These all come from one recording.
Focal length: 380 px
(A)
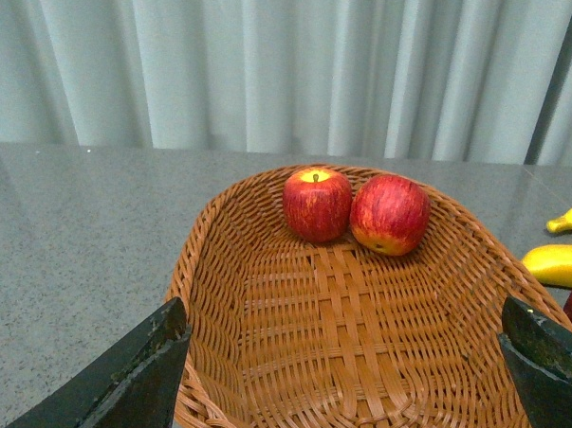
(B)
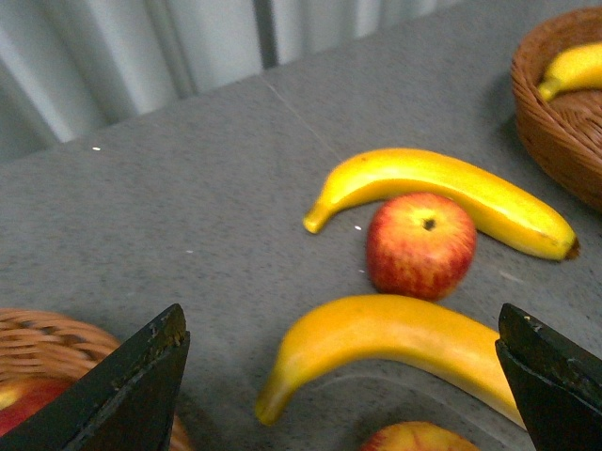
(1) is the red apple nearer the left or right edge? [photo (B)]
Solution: right
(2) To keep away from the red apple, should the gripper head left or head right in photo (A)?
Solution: left
